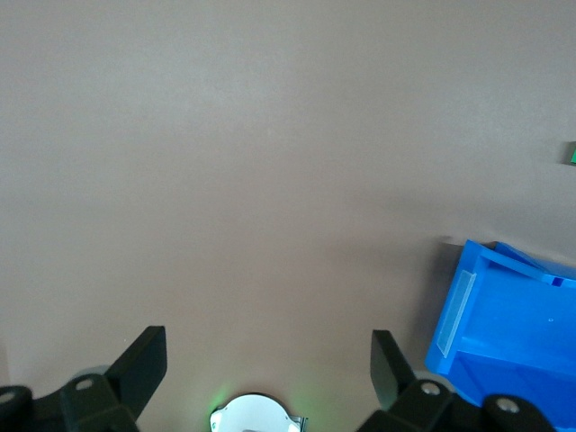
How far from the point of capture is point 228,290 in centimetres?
65.1

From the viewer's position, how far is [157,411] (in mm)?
731

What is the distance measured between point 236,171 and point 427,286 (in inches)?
15.39

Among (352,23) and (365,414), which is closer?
(352,23)

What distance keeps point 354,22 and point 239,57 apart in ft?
0.604

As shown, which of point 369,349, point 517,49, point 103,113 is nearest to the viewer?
point 517,49

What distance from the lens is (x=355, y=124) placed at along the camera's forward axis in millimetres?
563

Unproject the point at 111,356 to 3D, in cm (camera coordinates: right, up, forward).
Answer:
(-36.8, -28.1, 70.9)

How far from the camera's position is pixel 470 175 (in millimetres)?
565

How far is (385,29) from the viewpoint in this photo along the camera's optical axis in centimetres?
52.6

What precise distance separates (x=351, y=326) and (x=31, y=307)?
2.092 ft

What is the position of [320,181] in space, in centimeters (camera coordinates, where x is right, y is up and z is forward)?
(5.1, 6.5, 58.9)

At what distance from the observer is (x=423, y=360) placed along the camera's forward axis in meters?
0.649

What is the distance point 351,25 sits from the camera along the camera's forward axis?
0.528m

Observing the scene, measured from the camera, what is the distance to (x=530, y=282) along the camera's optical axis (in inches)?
23.40

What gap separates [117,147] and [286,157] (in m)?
0.297

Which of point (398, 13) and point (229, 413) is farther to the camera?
point (229, 413)
